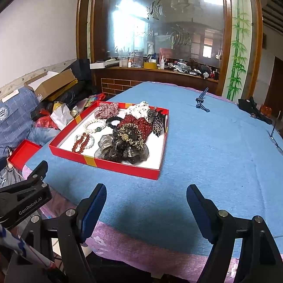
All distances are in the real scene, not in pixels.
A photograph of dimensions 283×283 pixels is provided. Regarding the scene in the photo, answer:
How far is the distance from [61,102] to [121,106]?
2.257ft

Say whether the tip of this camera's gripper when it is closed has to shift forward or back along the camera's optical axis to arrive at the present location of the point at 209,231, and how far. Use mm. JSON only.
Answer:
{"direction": "back", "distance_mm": 68}

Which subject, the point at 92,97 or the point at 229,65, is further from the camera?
the point at 92,97

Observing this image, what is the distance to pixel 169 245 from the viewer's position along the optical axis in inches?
5.76

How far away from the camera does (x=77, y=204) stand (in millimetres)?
191

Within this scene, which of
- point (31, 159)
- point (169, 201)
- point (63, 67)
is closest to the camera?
point (169, 201)

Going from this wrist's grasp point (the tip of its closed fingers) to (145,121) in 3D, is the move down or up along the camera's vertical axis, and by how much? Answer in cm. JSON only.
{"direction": "up", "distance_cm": 9.7}

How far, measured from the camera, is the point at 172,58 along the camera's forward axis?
0.991 m

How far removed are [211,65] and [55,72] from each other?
4.893 ft

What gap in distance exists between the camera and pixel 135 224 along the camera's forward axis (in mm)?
175

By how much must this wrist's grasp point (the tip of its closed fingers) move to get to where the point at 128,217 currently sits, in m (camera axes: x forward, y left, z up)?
(0.058, 0.026, -0.073)

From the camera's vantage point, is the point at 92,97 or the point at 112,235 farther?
the point at 92,97

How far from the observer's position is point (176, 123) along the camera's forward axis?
414 millimetres

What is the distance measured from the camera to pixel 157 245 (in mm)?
146

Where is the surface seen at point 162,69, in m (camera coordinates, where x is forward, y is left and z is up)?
(0.933, -0.162, 0.566)

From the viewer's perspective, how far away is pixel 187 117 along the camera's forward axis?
460 millimetres

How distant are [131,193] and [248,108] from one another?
0.808 meters

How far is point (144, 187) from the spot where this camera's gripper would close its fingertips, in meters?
0.110

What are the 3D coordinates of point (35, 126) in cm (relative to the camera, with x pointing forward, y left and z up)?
(81.6, 84.3, 13.7)

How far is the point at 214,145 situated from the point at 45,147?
482 millimetres

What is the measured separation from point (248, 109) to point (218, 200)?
700 millimetres

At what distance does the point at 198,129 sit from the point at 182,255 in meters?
0.356

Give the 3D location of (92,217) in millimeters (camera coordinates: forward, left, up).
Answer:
(74, 33, -50)

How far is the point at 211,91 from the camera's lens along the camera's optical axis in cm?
86.7

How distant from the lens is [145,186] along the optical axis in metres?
0.232

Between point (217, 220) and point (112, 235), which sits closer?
point (217, 220)

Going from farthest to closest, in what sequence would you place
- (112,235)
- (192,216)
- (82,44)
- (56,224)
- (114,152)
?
(82,44)
(114,152)
(192,216)
(112,235)
(56,224)
